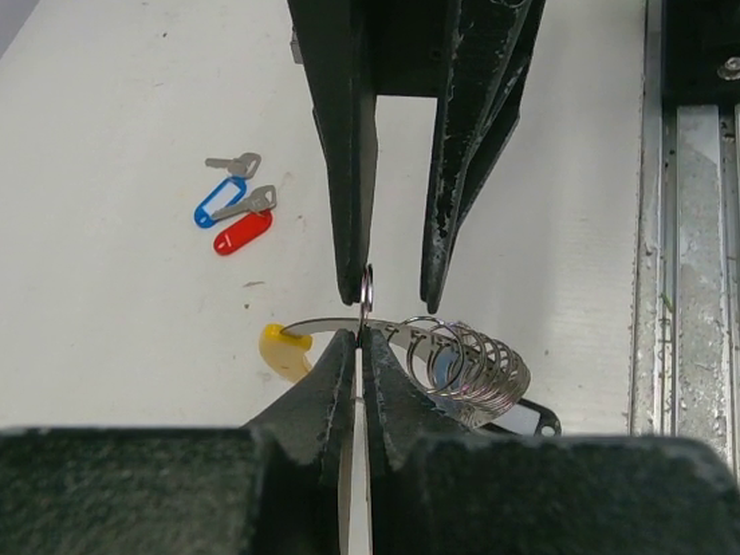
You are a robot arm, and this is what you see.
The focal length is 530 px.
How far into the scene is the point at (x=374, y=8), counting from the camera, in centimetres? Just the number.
14.8
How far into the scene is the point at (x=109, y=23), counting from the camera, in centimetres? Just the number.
58.2
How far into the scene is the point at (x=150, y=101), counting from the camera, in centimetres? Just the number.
49.0
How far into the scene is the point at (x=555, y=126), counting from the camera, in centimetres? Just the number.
33.9
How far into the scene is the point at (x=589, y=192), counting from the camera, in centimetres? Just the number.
31.2
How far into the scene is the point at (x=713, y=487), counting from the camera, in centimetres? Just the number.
3.2
